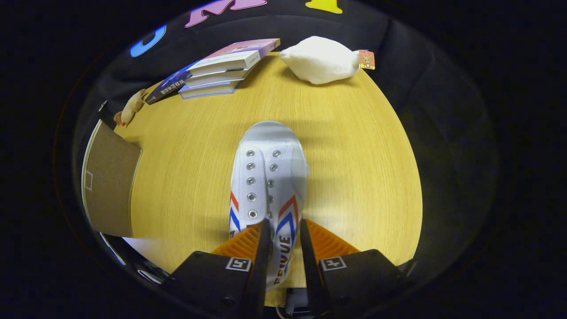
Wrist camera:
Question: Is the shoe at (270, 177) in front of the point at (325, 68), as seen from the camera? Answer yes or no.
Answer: Yes.

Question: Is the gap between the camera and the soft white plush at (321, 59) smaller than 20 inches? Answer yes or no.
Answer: Yes.

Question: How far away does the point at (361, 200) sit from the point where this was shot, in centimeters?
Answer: 17.1 centimeters.

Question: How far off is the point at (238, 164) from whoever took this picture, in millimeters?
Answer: 154 millimeters.

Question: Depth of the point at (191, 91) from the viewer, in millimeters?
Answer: 261 millimeters.

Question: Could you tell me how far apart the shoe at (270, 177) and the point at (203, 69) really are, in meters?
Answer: 0.308 meters.

